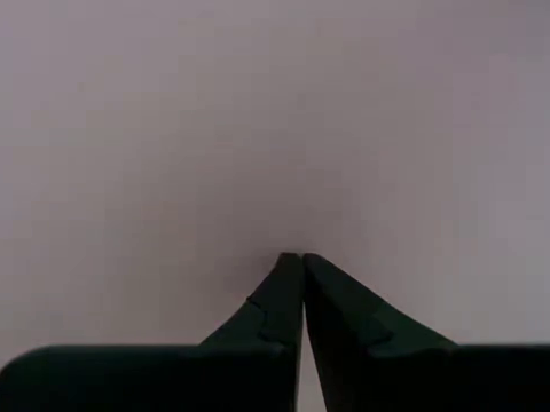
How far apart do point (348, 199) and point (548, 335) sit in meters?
0.085

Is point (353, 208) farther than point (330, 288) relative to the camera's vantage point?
Yes

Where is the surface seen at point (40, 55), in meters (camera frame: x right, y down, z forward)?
(-0.061, -0.039, 0.095)

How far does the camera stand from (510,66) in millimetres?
111

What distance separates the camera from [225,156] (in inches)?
4.10

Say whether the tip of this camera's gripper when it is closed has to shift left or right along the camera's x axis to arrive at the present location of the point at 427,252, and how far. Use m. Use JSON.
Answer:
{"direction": "right", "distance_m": 0.038}

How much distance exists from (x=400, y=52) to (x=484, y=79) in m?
0.027

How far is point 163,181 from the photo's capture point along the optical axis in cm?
10.3

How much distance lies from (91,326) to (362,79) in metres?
0.105

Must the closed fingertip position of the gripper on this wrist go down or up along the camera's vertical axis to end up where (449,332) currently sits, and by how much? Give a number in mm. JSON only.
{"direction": "down", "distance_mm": 21}

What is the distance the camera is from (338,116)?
10.6 cm

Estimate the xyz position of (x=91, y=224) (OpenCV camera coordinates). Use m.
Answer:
(-0.051, 0.005, 0.102)

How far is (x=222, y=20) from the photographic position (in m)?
0.100

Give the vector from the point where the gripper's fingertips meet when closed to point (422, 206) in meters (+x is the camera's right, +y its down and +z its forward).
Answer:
(0.035, -0.020, 0.003)

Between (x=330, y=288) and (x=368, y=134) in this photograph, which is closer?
(x=330, y=288)

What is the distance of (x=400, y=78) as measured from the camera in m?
0.107

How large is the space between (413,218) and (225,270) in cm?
5.9

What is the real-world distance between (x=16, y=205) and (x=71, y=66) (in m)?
0.040

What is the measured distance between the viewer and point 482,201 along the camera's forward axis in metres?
0.115

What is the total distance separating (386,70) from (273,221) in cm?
5.4

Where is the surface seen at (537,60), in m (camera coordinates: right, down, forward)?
(0.079, -0.044, 0.111)

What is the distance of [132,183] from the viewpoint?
102 mm

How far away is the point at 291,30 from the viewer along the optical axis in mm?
102

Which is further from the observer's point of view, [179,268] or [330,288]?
[179,268]

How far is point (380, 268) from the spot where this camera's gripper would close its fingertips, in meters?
0.023
